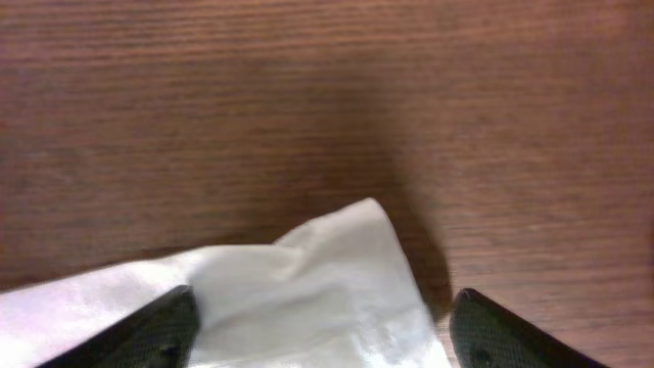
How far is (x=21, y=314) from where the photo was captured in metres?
0.10

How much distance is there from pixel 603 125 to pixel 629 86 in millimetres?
15

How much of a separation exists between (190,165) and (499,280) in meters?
0.10

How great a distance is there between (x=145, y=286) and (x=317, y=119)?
0.07 meters

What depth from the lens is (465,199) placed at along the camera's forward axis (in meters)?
0.10

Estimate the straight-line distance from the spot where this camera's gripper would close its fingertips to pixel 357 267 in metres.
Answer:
0.01

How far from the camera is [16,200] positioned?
0.320 ft

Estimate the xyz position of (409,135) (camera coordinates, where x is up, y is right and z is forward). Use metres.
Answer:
(0.015, 0.026, 0.101)

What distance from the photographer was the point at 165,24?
0.10 meters

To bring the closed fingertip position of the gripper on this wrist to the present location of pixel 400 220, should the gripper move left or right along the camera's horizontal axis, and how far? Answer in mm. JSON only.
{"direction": "right", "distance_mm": 23}

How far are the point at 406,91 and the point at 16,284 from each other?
5.12 inches

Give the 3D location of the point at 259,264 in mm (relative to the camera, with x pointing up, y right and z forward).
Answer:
(-24, -19, 99)

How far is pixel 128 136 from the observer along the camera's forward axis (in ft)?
0.32

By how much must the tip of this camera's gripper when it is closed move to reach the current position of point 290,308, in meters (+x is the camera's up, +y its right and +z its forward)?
(-0.003, -0.010, 0.005)

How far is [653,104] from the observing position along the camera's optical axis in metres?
0.10

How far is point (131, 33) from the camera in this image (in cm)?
9.9

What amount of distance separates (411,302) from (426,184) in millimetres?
36

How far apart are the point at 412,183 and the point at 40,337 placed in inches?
4.73

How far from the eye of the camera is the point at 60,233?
98 millimetres

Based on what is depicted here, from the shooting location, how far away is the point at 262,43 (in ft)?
0.33

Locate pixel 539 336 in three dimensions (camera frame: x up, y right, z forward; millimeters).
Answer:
(-30, 43, 65)
